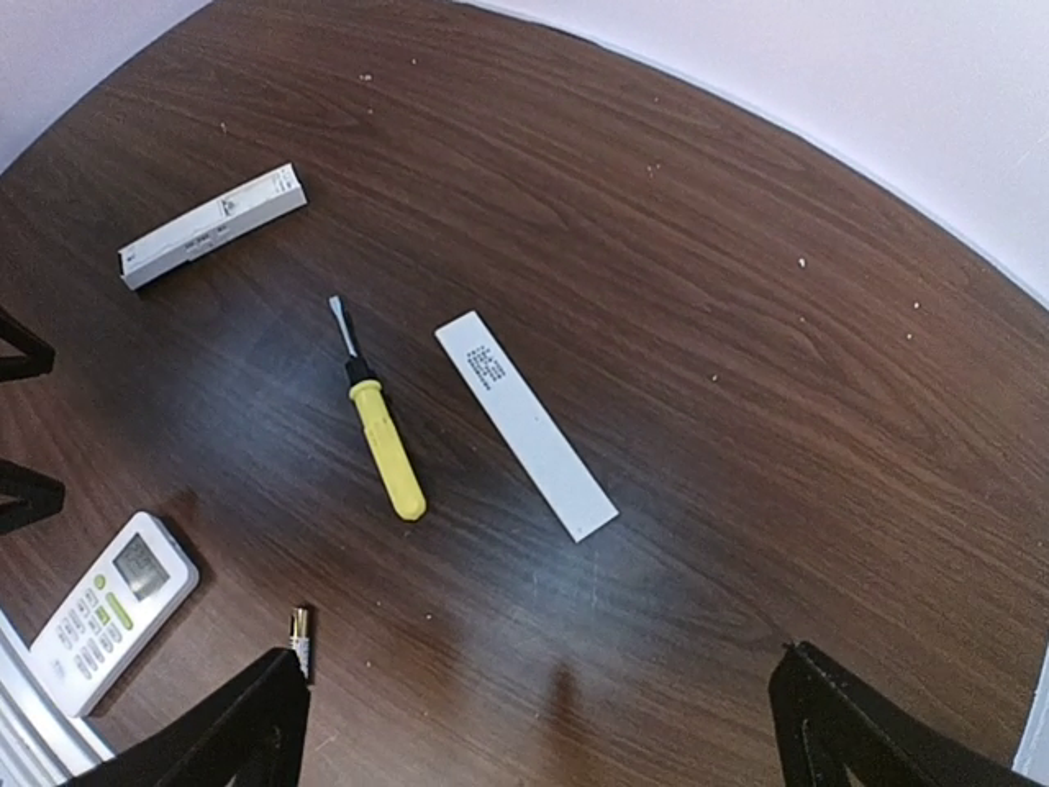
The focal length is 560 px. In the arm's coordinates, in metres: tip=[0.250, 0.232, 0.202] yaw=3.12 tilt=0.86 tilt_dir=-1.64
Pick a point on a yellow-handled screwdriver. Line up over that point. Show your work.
Yellow-handled screwdriver: pixel (366, 389)
Spot straight below the gripper: (522, 656)
Gap right in the image ~ -0.088 m
Gap up in the image ~ 0.142 m
Image right, in the arm's axes = (cos(yaw), sin(yaw)) = (cos(3.12), sin(3.12)) = (-1.000, 0.022)
Image up, in the arm's axes = (-sin(yaw), cos(yaw)) = (-0.022, -1.000)
Move = gap right * image right + gap up * image up = -0.088 * (-1.000, 0.022) + 0.142 * (-0.022, -1.000) = (0.085, -0.144) m
Target = tip + move = (0.250, 0.232) + (0.085, -0.144) = (0.335, 0.088) m
Length of the move = sqrt(0.085**2 + (-0.144)**2) = 0.167 m
Lined up before the move (within 0.02 m)? 0.167 >= 0.02, so no
